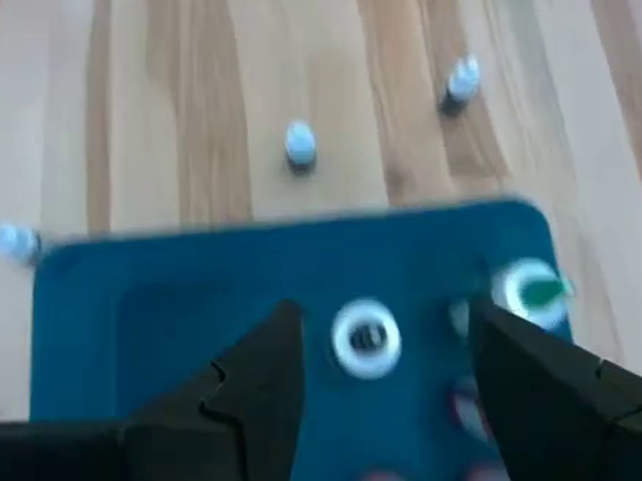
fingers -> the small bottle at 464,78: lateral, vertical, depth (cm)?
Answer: 6.4 cm to the right, 4.3 cm up and 21.7 cm forward in the hand's frame.
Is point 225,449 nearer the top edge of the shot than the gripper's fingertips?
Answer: No.
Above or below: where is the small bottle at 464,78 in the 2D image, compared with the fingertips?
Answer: In the 2D image, the small bottle at 464,78 is above the fingertips.
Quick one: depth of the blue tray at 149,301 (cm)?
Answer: 28.6 cm from the camera.
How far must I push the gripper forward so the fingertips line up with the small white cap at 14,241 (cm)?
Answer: 14.2 cm along the approach axis.
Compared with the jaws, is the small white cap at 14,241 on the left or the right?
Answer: Left for the small white cap at 14,241.
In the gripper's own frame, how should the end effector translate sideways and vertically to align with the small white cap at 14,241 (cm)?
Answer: The in-plane displacement from the gripper axis to the small white cap at 14,241 amounts to 18.7 cm to the left and 3.6 cm down.
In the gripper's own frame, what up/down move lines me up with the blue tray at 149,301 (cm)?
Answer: The gripper's vertical error to the blue tray at 149,301, expressed in its own frame, is 8.1 cm down.
